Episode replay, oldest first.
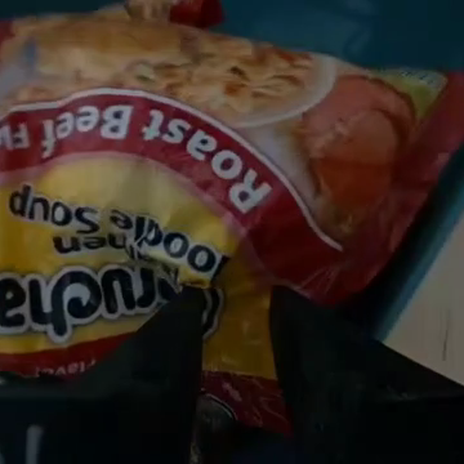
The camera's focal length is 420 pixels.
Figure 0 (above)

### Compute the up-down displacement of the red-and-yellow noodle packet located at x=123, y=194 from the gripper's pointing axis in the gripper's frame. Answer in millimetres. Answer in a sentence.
Nudge it 31 mm up.

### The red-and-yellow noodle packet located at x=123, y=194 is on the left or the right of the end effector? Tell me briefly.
Left, that's it.

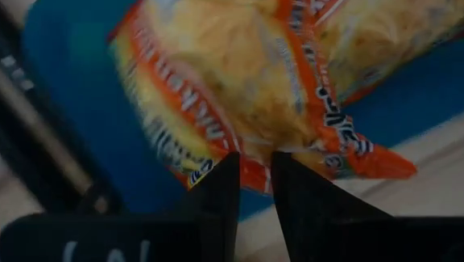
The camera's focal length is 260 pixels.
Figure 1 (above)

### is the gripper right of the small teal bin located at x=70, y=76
yes

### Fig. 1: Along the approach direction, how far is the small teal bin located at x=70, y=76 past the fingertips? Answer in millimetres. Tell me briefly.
Approx. 97 mm.

